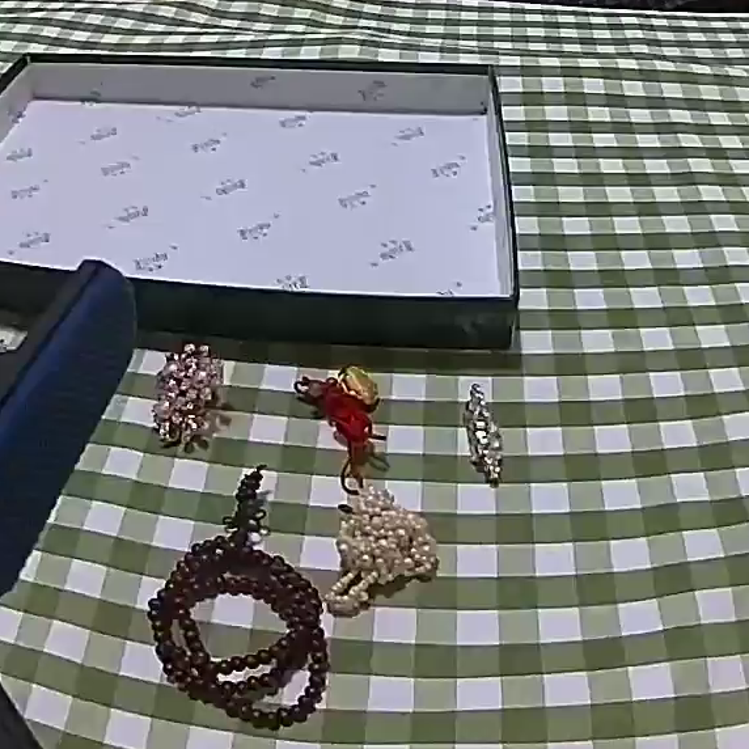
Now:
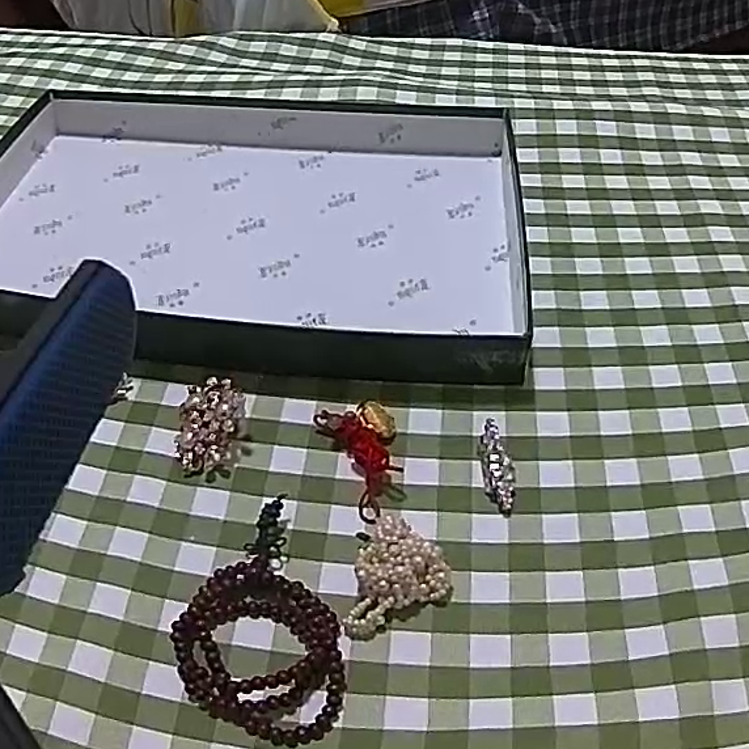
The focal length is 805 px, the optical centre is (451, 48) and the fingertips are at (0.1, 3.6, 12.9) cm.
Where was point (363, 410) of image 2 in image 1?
[345, 376]
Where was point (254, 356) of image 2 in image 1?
[233, 321]
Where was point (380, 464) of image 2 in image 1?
[363, 432]
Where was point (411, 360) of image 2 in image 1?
[395, 324]
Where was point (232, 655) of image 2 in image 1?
[212, 634]
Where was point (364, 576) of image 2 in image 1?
[346, 550]
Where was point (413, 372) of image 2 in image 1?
[396, 336]
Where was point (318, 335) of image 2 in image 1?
[299, 299]
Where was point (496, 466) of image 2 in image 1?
[483, 434]
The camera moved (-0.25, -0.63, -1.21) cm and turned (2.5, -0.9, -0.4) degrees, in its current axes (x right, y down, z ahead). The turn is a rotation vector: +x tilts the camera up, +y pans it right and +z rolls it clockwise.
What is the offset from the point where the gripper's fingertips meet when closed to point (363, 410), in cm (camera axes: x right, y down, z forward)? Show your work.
Match in image 1: (345, 376)
Lens distortion: too large to triangulate
Depth ~ 33.0 cm
Right of the camera ~ -3.9 cm
Down from the camera ~ 16.1 cm
Offset = (right, down, depth) - fingertips = (-3.9, 16.1, 33.0) - (0.1, 3.6, 12.9) = (-4.0, 12.5, 20.1) cm
Would closing now pinch that exact spot? no
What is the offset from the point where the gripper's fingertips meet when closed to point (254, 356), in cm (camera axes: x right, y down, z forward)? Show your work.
Match in image 1: (233, 321)
Lens distortion: large, but it has little effect on this depth
Without the rotation = (233, 321) rotated by (-2.5, 0.9, 0.4) degrees = (241, 358)
Shift in x = 241 - 254 = -13 px
Pixels from centre = 241 - 451 = -210 px
Depth = (focal length * move right - pixels from centre * move ahead) / shift = (805 * (-0.25) - (-210) * (-1.21)) / (-13) = (-201.25 - 254.1) / (-13) = -455.35 / (-13) = 35.0 cm
Right of the camera ~ -9.2 cm
Down from the camera ~ 14.5 cm
Offset = (right, down, depth) - fingertips = (-9.2, 14.5, 35.0) - (0.1, 3.6, 12.9) = (-9.3, 10.9, 22.1) cm
Would closing now pinch that exact spot? no
